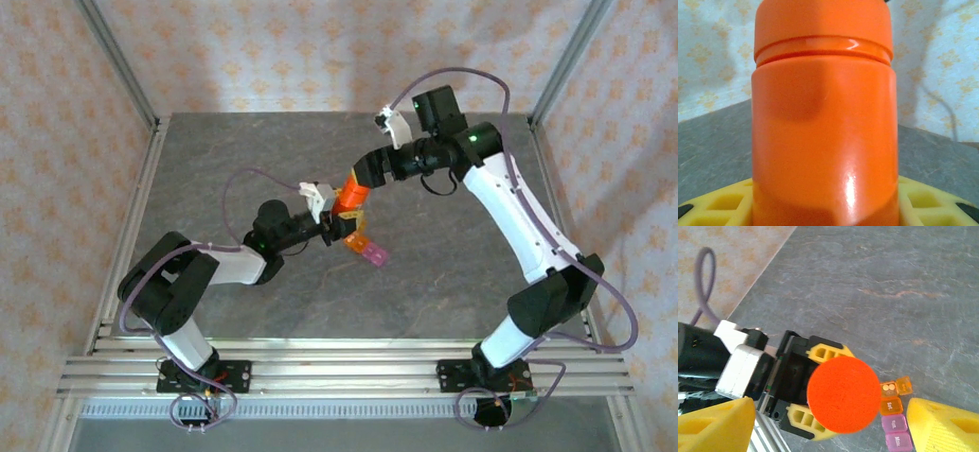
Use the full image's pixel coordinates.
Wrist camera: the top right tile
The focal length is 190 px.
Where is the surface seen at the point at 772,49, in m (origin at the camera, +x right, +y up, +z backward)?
(-0.015, 0.018, -0.052)

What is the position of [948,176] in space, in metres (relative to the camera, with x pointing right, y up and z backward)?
(0.267, -0.137, -0.399)

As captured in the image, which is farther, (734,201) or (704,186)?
(704,186)

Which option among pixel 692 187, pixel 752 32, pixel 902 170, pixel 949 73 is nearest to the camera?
pixel 692 187

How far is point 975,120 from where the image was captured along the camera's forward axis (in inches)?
21.92

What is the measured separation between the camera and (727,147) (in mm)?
397

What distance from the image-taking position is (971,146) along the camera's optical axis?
1.897 ft

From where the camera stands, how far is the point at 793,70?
0.047 meters

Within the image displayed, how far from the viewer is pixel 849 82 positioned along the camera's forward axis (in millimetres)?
47

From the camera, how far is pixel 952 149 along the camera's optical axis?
1.646ft

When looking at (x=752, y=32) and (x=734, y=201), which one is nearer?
(x=734, y=201)

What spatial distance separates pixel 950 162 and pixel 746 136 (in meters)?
0.496

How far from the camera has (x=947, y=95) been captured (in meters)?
0.569

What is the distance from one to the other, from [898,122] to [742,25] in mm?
600

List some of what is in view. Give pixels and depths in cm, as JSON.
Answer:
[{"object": "orange bottle", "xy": [823, 131], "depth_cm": 4.7}]

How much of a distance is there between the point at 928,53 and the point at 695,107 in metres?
0.685

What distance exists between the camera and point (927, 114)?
0.611m

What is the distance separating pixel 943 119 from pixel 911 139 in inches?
6.43
